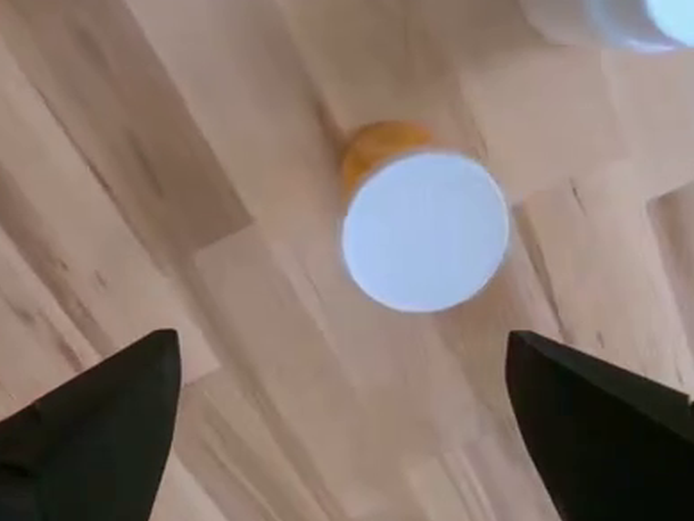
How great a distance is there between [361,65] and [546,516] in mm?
236

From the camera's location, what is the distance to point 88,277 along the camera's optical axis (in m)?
0.221

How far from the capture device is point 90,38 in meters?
0.186

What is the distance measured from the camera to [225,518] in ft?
0.912

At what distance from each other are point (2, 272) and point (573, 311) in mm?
231

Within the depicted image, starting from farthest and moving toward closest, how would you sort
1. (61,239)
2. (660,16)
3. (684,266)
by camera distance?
(684,266) > (61,239) > (660,16)

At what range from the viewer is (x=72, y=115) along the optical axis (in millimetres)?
195

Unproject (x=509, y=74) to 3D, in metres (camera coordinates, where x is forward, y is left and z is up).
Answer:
(0.206, -0.056, 0.065)

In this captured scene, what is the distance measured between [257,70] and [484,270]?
0.102 meters

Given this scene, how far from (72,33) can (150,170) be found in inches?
2.06

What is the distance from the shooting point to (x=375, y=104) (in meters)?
0.206

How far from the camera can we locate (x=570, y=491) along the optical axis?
0.298ft

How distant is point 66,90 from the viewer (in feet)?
0.630

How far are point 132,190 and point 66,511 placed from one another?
164mm

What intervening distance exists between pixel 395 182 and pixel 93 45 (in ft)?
0.384

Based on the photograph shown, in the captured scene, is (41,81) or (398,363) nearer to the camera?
(41,81)

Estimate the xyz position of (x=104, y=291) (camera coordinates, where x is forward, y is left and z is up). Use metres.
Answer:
(0.224, 0.097, -0.012)

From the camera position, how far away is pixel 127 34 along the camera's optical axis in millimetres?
187

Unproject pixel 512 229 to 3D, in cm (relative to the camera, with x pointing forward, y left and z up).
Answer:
(23.0, -6.3, 1.2)

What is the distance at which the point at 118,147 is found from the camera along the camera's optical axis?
202 millimetres

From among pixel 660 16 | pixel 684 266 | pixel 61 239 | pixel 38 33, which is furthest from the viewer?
pixel 684 266

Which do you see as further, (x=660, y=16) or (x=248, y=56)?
(x=248, y=56)

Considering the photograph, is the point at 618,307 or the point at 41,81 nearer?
the point at 41,81
